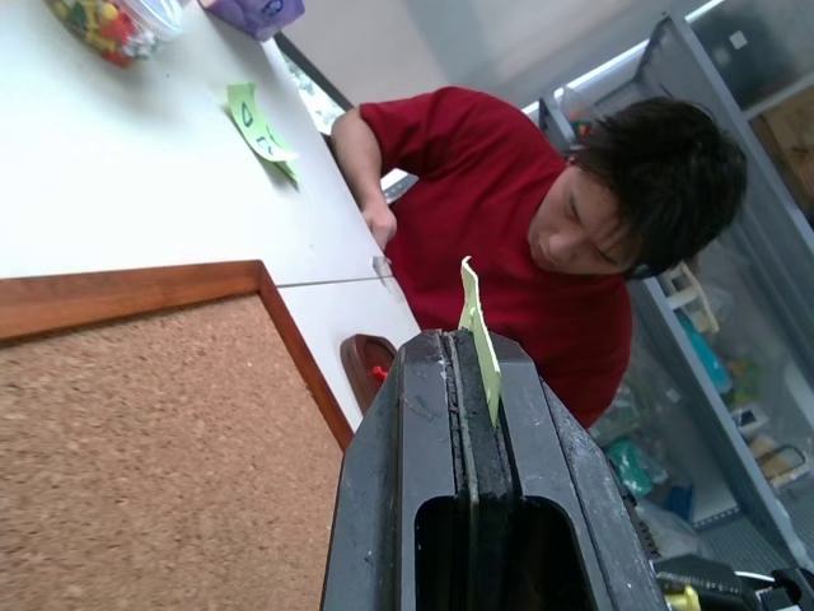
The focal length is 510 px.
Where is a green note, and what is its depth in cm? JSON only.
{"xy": [267, 143], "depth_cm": 45.9}
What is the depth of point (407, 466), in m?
0.06
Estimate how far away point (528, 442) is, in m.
0.07
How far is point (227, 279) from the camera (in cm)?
25.7
